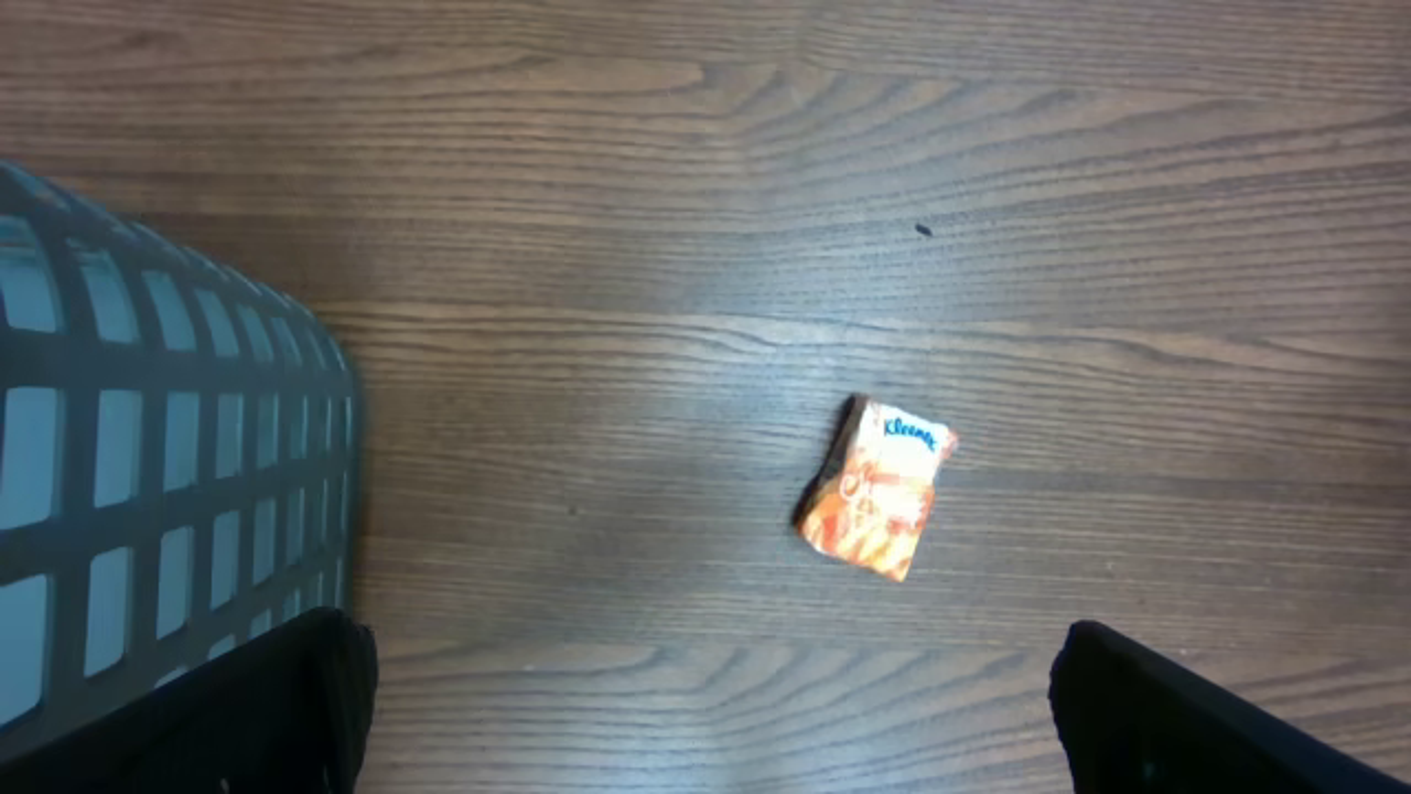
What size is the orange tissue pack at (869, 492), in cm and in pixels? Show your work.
Physical size ~ 7.4 cm
Endpoints: (844, 560), (901, 409)
Size in the image = sqrt((901 - 844)**2 + (560 - 409)**2) = 161 px
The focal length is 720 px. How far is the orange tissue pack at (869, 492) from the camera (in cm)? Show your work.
Depth = focal length * physical size / size in the image = 720 * 7.4 / 161 = 33.1 cm
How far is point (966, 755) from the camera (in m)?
0.359
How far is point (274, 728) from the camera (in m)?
0.079
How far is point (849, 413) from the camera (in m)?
0.353
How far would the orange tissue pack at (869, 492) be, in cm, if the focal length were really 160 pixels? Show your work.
Depth = focal length * physical size / size in the image = 160 * 7.4 / 161 = 7.4 cm
